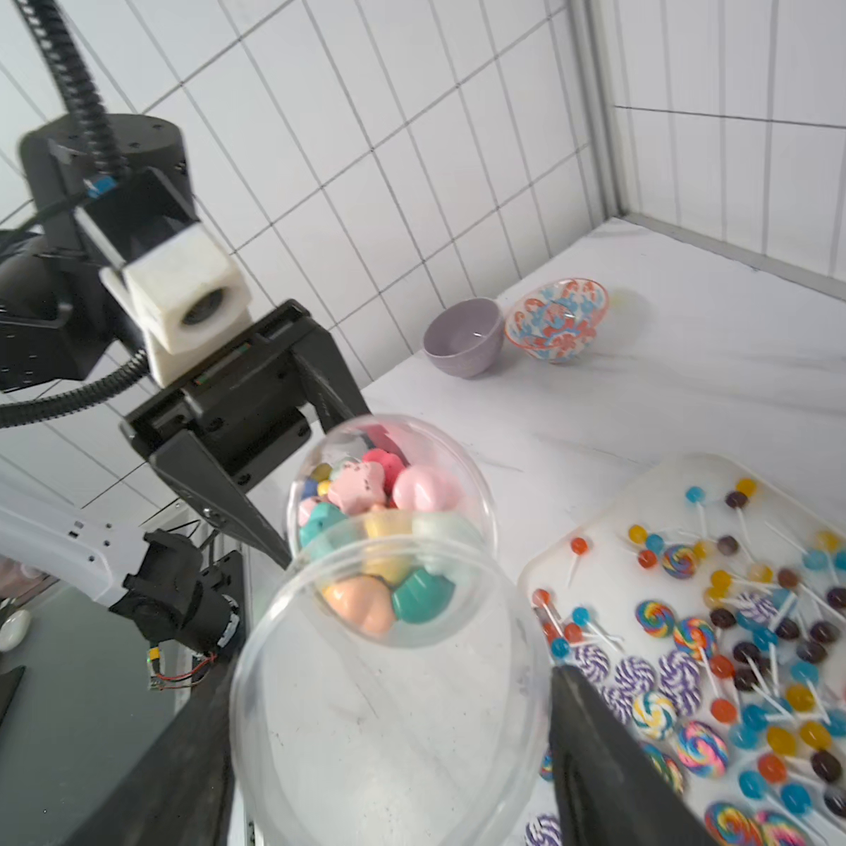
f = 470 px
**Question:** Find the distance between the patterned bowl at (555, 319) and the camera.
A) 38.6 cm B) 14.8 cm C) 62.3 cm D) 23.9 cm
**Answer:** C

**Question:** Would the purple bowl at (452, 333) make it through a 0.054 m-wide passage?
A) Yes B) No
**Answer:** B

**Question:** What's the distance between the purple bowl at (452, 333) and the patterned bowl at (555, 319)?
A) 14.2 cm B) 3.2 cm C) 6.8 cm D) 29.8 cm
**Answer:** A

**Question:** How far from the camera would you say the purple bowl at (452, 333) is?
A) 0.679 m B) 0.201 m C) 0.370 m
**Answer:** A

